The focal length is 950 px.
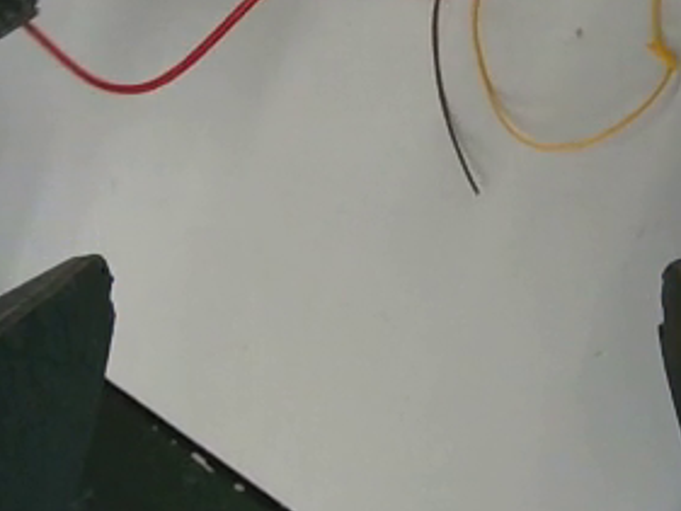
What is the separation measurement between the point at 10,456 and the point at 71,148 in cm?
43.2

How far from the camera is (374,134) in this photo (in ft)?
1.363

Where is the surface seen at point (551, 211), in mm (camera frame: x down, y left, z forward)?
(-17, -84, 372)

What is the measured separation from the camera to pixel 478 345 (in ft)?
1.289

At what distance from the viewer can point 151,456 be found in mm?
497

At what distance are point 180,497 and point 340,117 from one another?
0.207 m

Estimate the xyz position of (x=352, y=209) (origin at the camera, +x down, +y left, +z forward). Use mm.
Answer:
(-21, -6, 424)

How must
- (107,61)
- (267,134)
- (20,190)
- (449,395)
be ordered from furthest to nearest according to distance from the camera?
(20,190) → (107,61) → (267,134) → (449,395)

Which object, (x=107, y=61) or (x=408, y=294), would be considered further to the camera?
(x=107, y=61)

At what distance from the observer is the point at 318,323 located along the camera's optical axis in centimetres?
43.8

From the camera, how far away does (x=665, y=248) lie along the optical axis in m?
0.347

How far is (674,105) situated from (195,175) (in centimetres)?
23.8

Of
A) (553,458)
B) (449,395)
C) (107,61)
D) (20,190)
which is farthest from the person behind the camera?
(20,190)

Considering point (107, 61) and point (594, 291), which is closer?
point (594, 291)

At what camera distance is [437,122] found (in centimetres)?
39.8

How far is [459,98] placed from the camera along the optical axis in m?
0.392

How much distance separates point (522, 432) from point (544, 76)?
143mm

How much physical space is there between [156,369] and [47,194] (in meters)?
0.123

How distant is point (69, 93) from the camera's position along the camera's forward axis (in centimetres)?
52.5

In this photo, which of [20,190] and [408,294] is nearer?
[408,294]

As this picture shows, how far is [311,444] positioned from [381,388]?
48mm

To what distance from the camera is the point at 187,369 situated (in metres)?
0.484

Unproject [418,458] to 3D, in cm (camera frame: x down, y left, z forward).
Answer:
(8.6, -3.3, 41.2)
